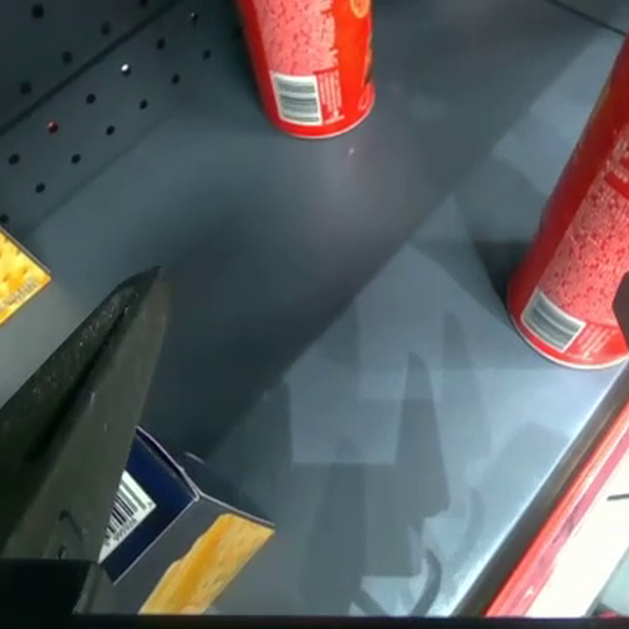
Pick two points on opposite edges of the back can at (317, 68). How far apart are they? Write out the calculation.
True span ≈ 6.3 cm
Opposite edges: (252, 70), (372, 67)
Span in pixels = √((372 - 252)² + (70 - 67)²) = 120 px
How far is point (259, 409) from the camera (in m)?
0.26
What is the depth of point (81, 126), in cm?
30.2
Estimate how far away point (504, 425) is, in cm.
25.6
